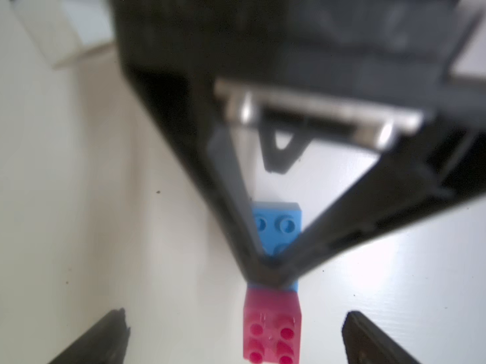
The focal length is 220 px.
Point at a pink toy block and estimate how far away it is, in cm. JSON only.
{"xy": [272, 315], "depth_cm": 11.3}
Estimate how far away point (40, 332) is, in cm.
27.7
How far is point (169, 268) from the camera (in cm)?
22.7
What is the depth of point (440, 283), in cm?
18.8
